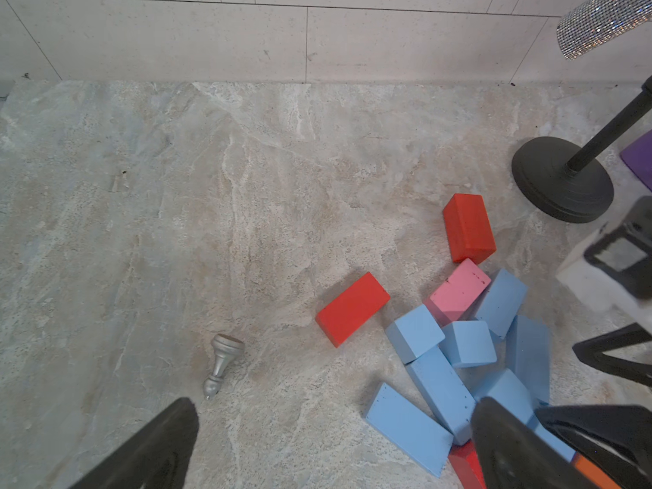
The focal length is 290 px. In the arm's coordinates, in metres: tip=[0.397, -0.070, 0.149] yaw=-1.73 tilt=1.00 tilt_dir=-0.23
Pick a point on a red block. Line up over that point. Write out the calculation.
Red block: at (363, 299)
Going straight down, the gripper lands at: (315, 416)
Offset right in the image ≈ 0.035 m
Offset up in the image ≈ 0.078 m
Image right, in the arm's axes = (cos(yaw), sin(yaw)) = (cos(-1.73), sin(-1.73)) = (-0.159, -0.987)
Image up, in the arm's axes = (-sin(yaw), cos(yaw)) = (0.987, -0.159)
Move = offset right · image right + offset up · image up = 0.035 · (-0.159, -0.987) + 0.078 · (0.987, -0.159) = (0.071, -0.047) m
Goal = tip + move = (0.397, -0.070) + (0.071, -0.047) = (0.468, -0.117) m
Distance to move = √(0.071² + (-0.047)²) = 0.085 m
Lined up before moving (within 0.02 m)? 0.085 ≥ 0.02, so no
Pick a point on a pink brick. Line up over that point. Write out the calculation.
Pink brick: at (455, 296)
Going straight down, the gripper lands at: (315, 416)
Offset right in the image ≈ 0.116 m
Offset up in the image ≈ 0.083 m
Image right, in the arm's axes = (cos(yaw), sin(yaw)) = (cos(-1.73), sin(-1.73)) = (-0.159, -0.987)
Image up, in the arm's axes = (-sin(yaw), cos(yaw)) = (0.987, -0.159)
Move = offset right · image right + offset up · image up = 0.116 · (-0.159, -0.987) + 0.083 · (0.987, -0.159) = (0.063, -0.128) m
Goal = tip + move = (0.397, -0.070) + (0.063, -0.128) = (0.460, -0.198) m
Distance to move = √(0.063² + (-0.128)²) = 0.143 m
Lined up before moving (within 0.02 m)? 0.143 ≥ 0.02, so no
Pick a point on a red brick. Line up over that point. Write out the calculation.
Red brick: at (463, 457)
Going straight down, the gripper lands at: (315, 416)
Offset right in the image ≈ 0.097 m
Offset up in the image ≈ -0.024 m
Image right, in the arm's axes = (cos(yaw), sin(yaw)) = (cos(-1.73), sin(-1.73)) = (-0.159, -0.987)
Image up, in the arm's axes = (-sin(yaw), cos(yaw)) = (0.987, -0.159)
Move = offset right · image right + offset up · image up = 0.097 · (-0.159, -0.987) + (-0.024) · (0.987, -0.159) = (-0.039, -0.092) m
Goal = tip + move = (0.397, -0.070) + (-0.039, -0.092) = (0.358, -0.162) m
Distance to move = √((-0.039)² + (-0.092)²) = 0.100 m
Lined up before moving (within 0.02 m)? 0.100 ≥ 0.02, so no
